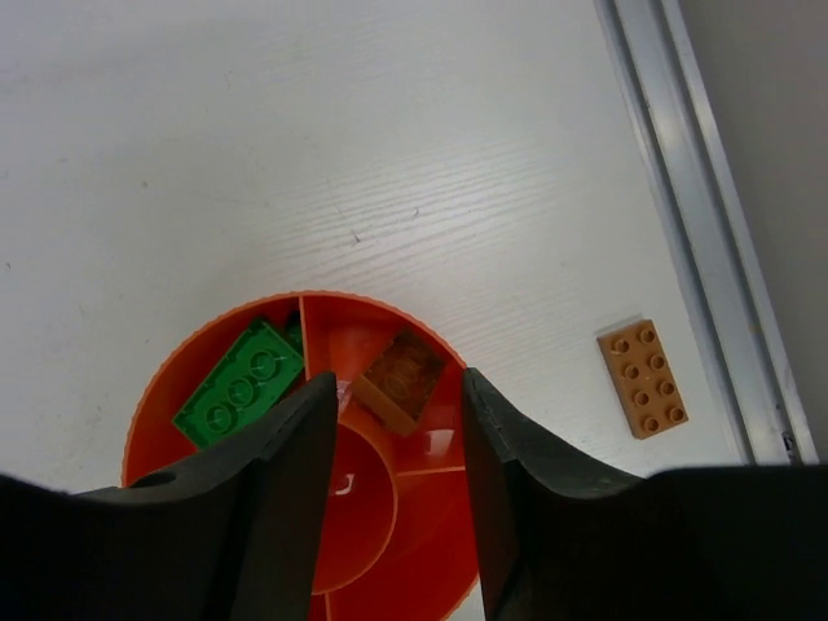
After a top-bottom mirror of this image, would the lime green lego @ x=263, y=362 sit in the left or right half? Left.
Which side of the frame, right or left, holds the lime green lego @ x=263, y=362? Left.
